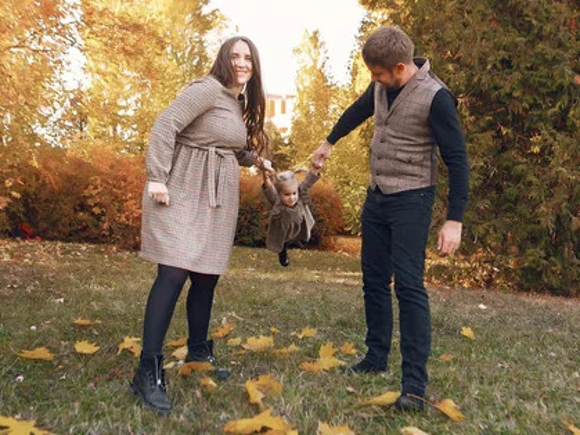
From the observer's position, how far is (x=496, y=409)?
2774 millimetres

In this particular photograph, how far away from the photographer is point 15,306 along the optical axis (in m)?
4.71

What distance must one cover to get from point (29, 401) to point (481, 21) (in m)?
6.61

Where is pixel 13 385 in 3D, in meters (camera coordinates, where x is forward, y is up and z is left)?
(2.82, -0.77, 1.27)

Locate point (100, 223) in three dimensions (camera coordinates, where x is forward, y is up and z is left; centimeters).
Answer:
(1070, -11, 331)

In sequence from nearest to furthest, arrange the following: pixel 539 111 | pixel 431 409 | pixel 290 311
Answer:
pixel 431 409, pixel 290 311, pixel 539 111

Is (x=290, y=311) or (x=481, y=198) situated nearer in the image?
(x=290, y=311)

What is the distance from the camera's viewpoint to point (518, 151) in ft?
24.4

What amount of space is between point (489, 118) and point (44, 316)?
17.7ft

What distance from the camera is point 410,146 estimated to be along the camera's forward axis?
298 centimetres

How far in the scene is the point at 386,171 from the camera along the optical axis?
3.07 m

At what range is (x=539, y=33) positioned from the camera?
7178mm

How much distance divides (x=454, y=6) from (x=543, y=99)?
156cm

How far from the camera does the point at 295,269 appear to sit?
901cm

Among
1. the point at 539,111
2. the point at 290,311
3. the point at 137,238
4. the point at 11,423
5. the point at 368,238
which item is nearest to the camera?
the point at 11,423

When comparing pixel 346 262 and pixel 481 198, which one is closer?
pixel 481 198

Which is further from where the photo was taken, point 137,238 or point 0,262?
point 137,238

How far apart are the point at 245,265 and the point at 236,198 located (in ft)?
20.0

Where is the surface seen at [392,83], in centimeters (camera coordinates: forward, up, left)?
(294, 65, -50)

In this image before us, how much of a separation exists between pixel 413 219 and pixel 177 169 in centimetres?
115

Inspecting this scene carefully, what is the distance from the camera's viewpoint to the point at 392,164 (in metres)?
3.03

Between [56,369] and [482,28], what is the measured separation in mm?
6140

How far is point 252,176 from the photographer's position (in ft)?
44.0
